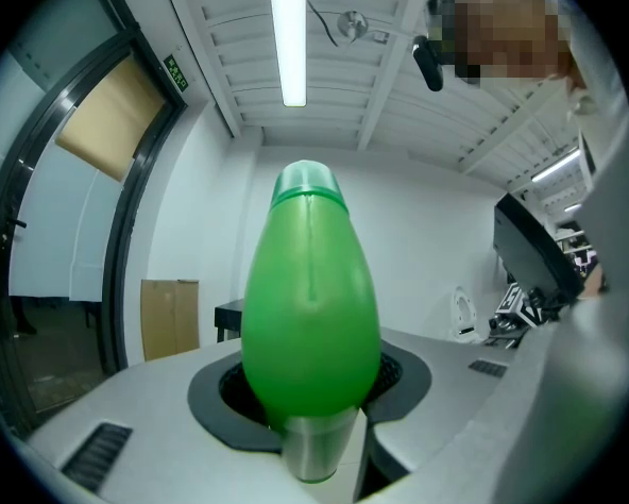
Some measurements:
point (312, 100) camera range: 129 cm.
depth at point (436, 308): 155 cm.
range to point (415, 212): 170 cm.
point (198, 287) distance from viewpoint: 124 cm.
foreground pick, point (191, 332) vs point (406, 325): Point (191, 332).
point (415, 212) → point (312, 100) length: 171 cm.
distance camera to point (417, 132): 154 cm.
